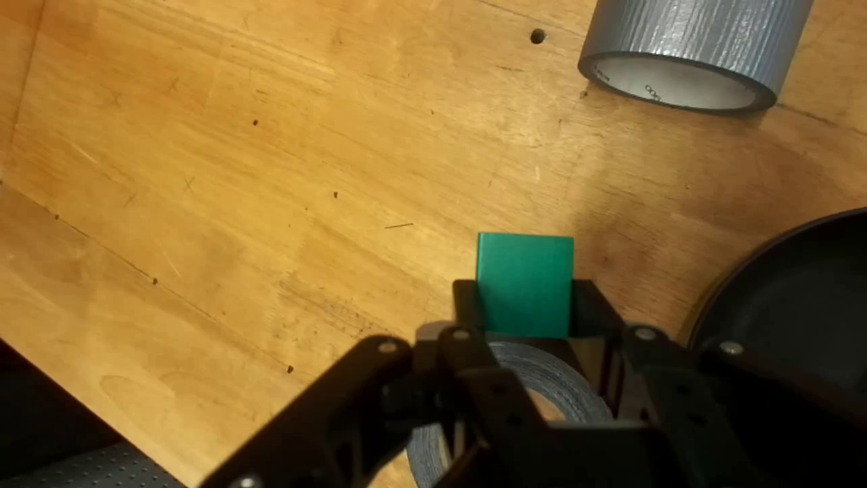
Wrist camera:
Tell me the width of the green block in the real world. Tell me briefly.
Answer: Something like 3.1 cm.
Which is closer to where the photo was taken from, the silver roll at (693, 55) or the green block? Answer in a sentence.
Answer: I'd say the green block.
